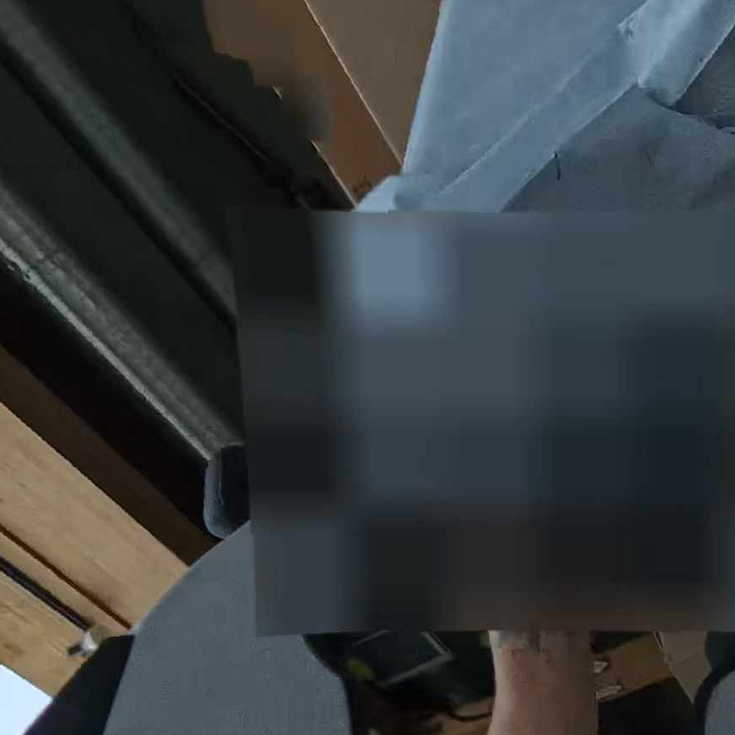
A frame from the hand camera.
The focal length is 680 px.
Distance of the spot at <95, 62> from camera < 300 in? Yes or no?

yes

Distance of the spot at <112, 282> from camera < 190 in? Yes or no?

yes

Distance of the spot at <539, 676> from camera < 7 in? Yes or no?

no

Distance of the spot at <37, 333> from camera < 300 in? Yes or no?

yes

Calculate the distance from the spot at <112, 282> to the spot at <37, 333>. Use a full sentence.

The spot at <112, 282> and the spot at <37, 333> are 0.334 m apart.

